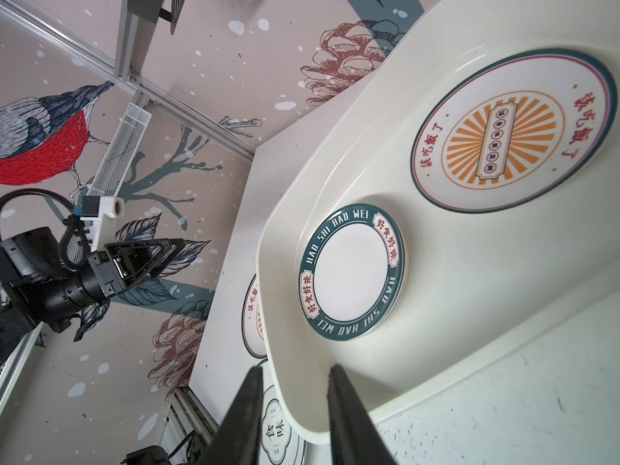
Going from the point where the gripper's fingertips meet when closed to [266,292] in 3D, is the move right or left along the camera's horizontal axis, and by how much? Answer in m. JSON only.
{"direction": "left", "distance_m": 0.064}

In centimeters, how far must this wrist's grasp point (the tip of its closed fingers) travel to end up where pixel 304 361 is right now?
29.1

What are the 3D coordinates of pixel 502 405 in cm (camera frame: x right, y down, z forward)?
(16.4, 13.9, 23.7)

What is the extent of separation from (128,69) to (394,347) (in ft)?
2.704

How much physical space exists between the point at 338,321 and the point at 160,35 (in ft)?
2.275

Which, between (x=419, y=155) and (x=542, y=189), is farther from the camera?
(x=419, y=155)

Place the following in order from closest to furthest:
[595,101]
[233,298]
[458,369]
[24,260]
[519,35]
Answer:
[458,369]
[595,101]
[519,35]
[24,260]
[233,298]

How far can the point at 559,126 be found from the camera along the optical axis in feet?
0.872

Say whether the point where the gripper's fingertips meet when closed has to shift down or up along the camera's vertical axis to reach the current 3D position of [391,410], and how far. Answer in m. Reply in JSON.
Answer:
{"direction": "down", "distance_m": 0.082}

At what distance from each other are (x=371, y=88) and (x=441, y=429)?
388mm

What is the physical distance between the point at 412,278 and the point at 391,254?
1.47 inches

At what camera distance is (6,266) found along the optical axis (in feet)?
1.071

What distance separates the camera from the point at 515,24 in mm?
296

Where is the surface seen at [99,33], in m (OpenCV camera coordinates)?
(-0.504, -0.447, 0.588)

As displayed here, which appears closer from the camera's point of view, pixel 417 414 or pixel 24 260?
pixel 417 414

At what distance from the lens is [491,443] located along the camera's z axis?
0.234m

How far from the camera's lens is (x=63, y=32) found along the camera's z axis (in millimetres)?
588

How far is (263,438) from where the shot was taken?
0.421 metres

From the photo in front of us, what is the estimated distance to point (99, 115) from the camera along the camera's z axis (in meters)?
0.654

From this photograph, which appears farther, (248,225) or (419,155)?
(248,225)

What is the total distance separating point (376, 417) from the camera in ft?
0.713

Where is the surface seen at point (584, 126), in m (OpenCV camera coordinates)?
(0.248, -0.090, 0.251)

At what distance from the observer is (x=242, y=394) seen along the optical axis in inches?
3.07

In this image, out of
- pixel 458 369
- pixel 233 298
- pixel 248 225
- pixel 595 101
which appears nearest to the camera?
pixel 458 369

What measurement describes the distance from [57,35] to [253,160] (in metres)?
0.547

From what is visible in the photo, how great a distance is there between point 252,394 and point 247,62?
2.225 ft

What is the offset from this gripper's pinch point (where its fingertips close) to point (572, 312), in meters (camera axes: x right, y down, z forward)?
(0.157, -0.006, 0.065)
